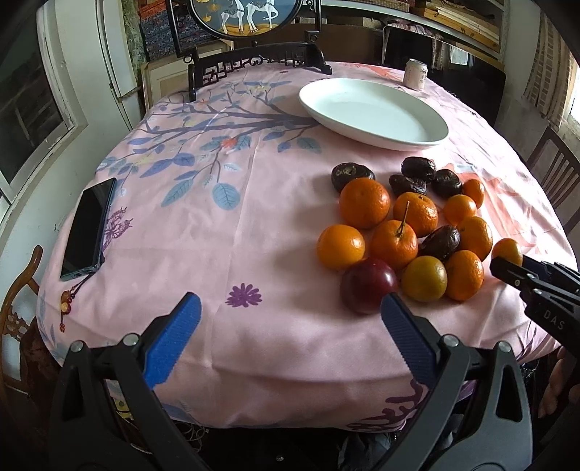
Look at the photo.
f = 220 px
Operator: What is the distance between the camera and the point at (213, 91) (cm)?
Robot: 44.9 centimeters
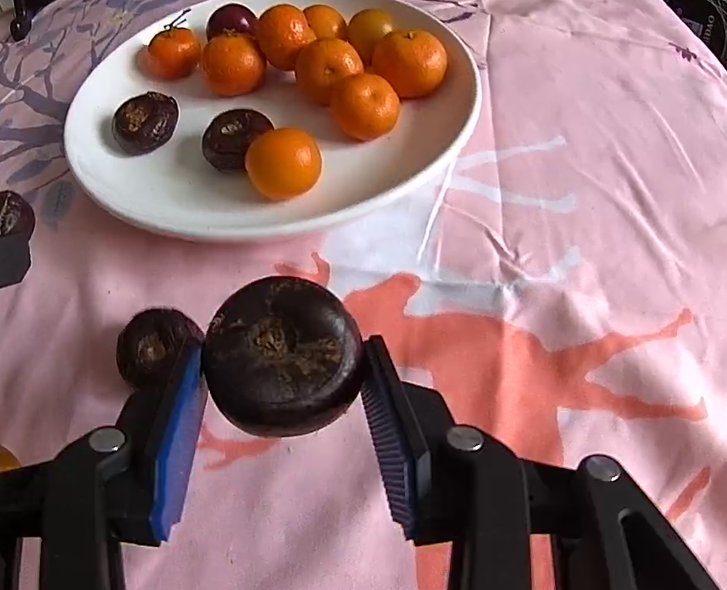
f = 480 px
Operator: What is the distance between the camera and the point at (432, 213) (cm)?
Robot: 23.8 centimeters
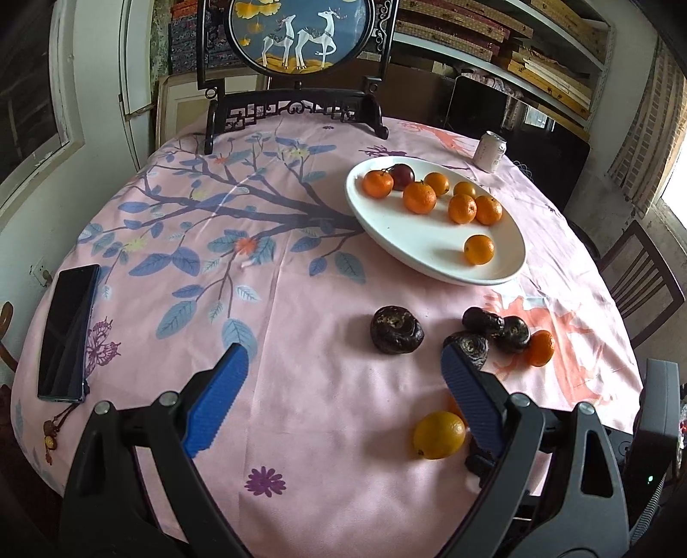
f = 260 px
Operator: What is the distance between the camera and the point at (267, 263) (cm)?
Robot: 25.2 centimeters
